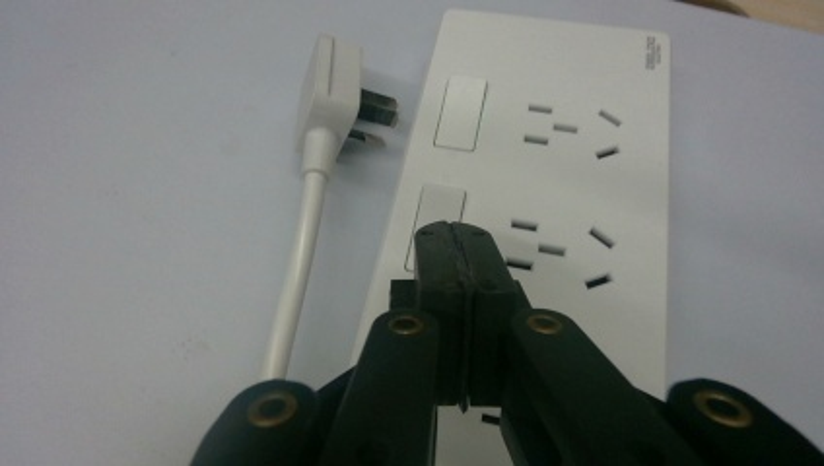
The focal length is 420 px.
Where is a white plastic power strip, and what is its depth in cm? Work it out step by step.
Pixel: (539, 150)
Edge pixels: (401, 181), (667, 215)
Span in pixels = sqrt((667 - 401)^2 + (215 - 181)^2) = 268 px
Actual span: about 8.4 cm
Distance = focal length * actual span / span in pixels = 420 * 8.4 / 268 = 13.2 cm
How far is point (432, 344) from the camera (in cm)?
6.8
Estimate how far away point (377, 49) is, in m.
0.194
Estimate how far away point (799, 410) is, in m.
0.127
